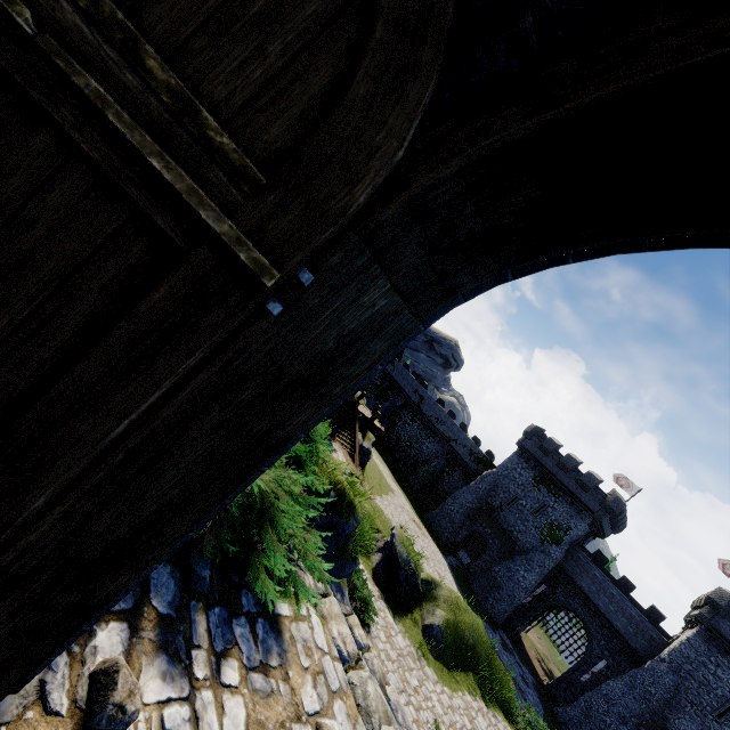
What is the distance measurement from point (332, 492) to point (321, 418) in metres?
7.42

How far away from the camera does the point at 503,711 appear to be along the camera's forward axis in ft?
51.3

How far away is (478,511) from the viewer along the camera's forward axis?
1617 inches

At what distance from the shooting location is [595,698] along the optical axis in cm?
2961

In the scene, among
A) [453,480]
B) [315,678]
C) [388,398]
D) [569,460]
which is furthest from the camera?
[388,398]

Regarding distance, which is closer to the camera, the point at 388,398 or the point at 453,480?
the point at 453,480

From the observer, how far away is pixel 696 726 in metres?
26.8

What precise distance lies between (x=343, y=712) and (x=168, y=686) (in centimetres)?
188

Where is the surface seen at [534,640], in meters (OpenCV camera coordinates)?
(24.10, 39.20, 51.94)

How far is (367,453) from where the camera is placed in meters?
33.5

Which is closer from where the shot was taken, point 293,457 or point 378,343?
point 378,343

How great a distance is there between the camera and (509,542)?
3831 cm

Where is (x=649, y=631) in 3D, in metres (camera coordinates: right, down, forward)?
(25.12, 23.51, 32.22)

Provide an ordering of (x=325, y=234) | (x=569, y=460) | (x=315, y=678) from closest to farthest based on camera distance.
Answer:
(x=325, y=234) → (x=315, y=678) → (x=569, y=460)

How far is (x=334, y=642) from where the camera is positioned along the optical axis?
3668 mm

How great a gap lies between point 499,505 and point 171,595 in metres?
44.5

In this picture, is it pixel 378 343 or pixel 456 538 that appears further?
pixel 456 538

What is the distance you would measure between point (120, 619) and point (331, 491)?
651cm

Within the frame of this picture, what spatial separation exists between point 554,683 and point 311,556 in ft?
148

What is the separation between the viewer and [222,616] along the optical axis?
8.45ft

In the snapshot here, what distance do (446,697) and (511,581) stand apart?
28833 millimetres

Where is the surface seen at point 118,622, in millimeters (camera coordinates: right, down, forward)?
(-1258, 1310, 1859)

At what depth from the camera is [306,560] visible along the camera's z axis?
328 centimetres
